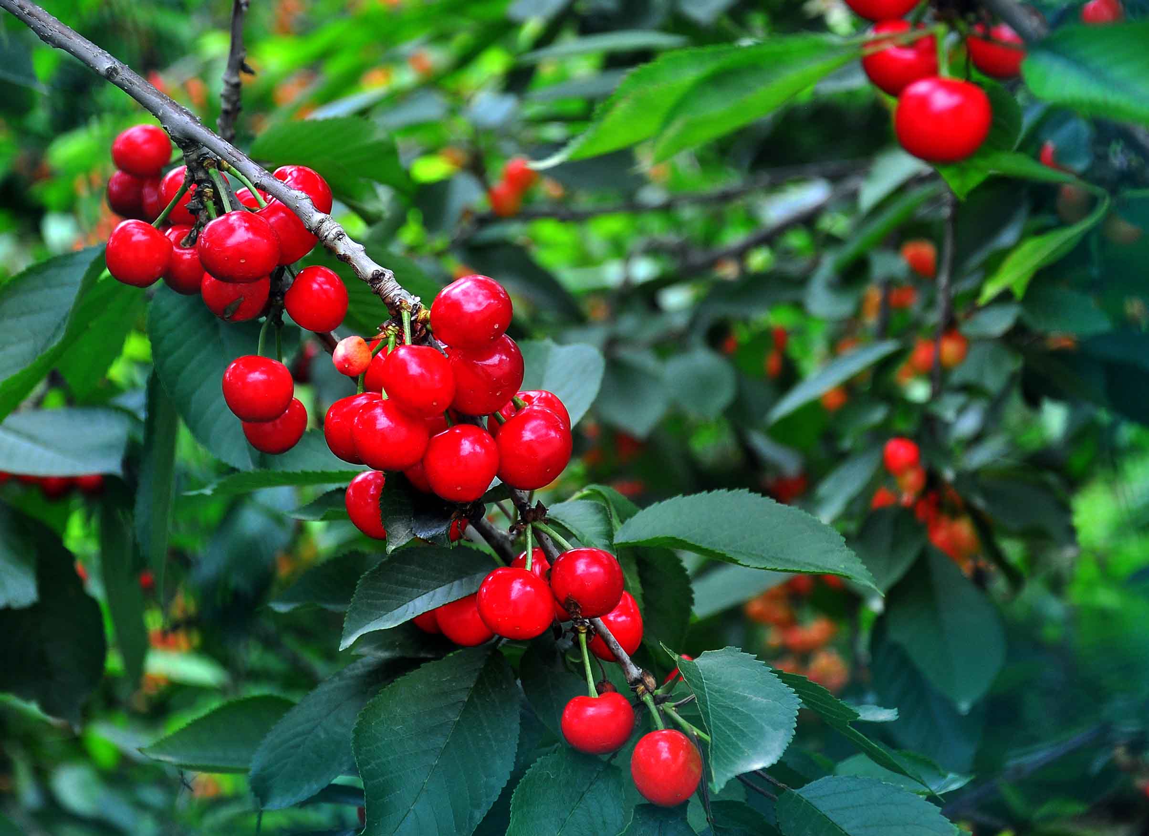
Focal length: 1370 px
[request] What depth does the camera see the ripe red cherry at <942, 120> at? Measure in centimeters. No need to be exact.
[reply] 32 centimeters
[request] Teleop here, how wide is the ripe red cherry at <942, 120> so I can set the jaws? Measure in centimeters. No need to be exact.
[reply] 2 centimeters
